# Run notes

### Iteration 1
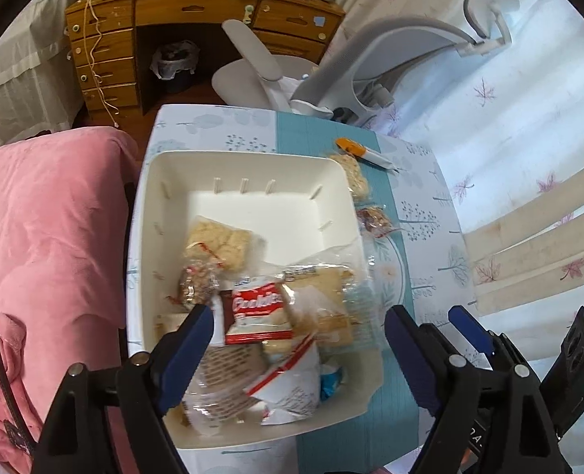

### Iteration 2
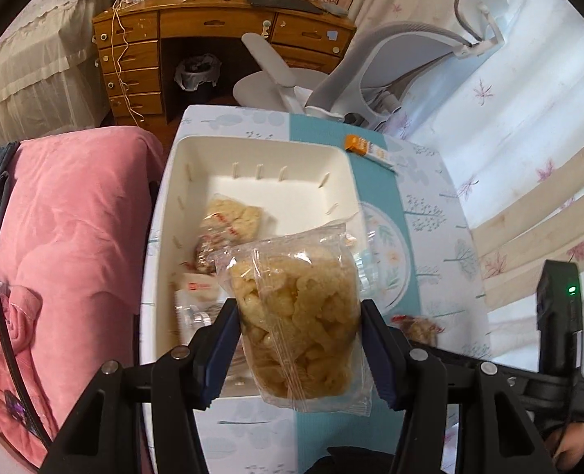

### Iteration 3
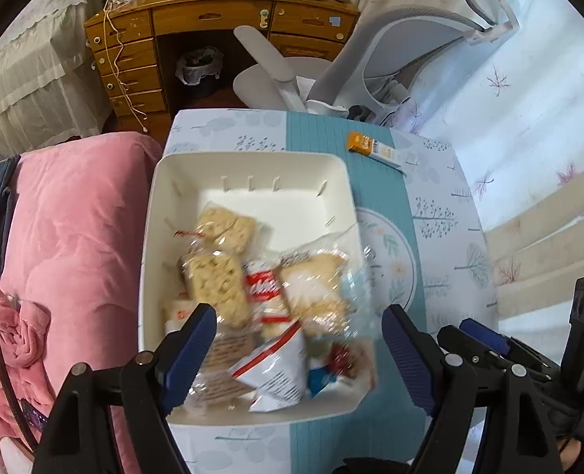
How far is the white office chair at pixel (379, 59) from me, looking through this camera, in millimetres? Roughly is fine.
~441 mm
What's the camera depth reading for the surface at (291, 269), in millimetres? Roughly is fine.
~294 mm
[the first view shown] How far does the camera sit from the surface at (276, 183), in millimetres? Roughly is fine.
~356 mm
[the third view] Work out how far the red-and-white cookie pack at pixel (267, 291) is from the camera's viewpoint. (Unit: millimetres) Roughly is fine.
~284 mm
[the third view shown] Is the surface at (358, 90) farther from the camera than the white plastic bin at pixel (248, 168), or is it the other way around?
the surface at (358, 90)
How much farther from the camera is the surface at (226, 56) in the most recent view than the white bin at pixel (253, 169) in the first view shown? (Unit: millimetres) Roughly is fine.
909 mm
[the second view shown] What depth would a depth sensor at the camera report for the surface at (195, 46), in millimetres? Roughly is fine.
~1125 mm
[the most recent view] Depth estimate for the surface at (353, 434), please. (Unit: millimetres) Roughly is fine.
~279 mm
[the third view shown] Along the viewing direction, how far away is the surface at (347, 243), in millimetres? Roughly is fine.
~291 mm
